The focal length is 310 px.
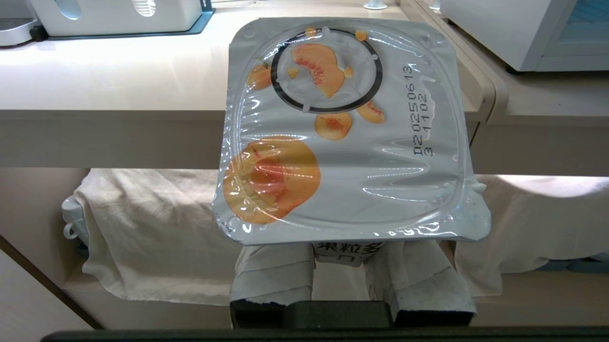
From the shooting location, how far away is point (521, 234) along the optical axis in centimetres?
66.5

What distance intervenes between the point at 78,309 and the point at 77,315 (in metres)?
0.014

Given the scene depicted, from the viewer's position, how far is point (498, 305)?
70.7 cm

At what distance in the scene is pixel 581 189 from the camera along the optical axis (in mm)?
617

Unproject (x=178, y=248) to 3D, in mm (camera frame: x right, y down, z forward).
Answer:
(-307, 184, 737)

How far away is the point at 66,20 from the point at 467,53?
71.8cm

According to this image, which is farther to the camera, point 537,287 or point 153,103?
point 537,287

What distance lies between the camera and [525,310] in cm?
71.7

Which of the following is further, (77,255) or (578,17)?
(77,255)

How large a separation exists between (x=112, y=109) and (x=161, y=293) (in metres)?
0.514

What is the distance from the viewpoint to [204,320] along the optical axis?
2.636ft

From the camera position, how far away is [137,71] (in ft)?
1.571

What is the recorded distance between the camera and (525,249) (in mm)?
685

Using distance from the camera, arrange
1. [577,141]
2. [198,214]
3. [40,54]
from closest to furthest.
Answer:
[577,141] → [40,54] → [198,214]

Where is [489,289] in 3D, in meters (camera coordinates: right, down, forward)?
(0.428, 0.278, 0.716)

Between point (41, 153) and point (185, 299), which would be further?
point (185, 299)

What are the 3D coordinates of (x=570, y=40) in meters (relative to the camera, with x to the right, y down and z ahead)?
(0.342, -0.170, 0.397)

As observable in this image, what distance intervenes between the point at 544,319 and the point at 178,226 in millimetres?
898

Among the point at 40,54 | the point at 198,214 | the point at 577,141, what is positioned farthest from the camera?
the point at 198,214

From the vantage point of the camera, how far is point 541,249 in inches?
26.91

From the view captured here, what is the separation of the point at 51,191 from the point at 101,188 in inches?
3.89

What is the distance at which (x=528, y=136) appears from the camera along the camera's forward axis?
392 millimetres

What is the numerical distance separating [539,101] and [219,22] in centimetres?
61.3
